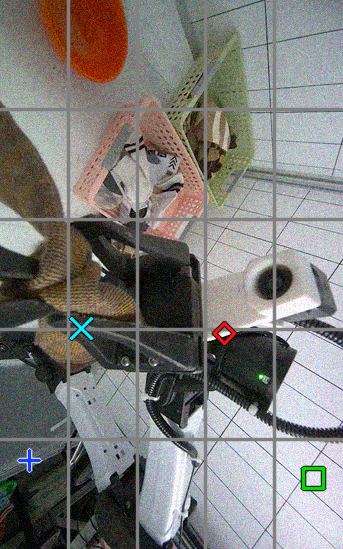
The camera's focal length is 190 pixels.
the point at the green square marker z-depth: 0.422 m
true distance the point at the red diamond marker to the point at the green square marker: 0.546 m
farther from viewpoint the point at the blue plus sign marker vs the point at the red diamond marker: The point at the blue plus sign marker
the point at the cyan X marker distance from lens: 0.090 m
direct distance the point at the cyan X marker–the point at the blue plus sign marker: 0.969 m
